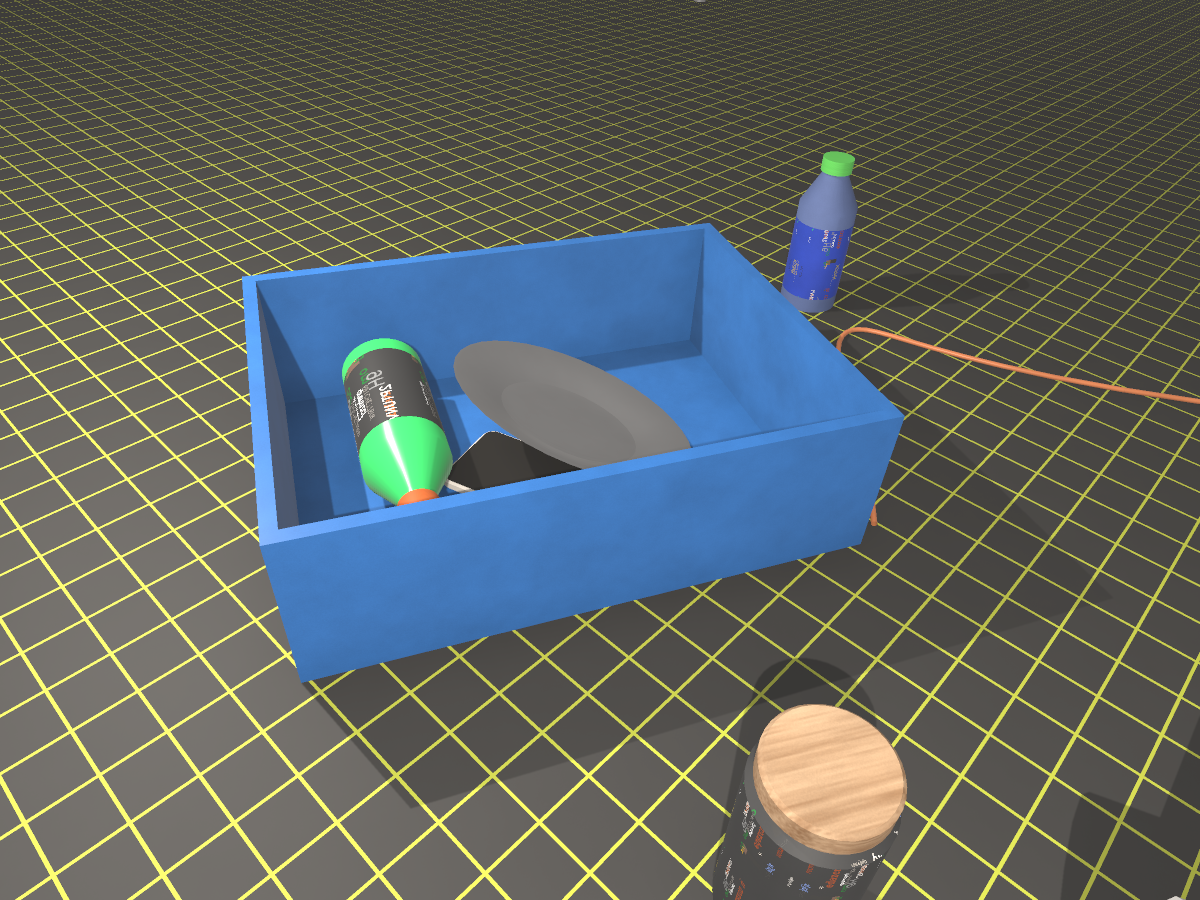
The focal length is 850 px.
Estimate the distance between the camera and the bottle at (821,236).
About 32.9 inches.
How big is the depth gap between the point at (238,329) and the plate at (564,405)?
About 4.6 inches.
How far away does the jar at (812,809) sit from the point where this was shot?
About 13.1 inches.
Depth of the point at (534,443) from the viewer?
About 23.3 inches.
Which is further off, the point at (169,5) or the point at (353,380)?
The point at (169,5).
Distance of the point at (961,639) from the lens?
About 22.2 inches.
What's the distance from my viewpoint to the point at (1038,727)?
About 20.3 inches.
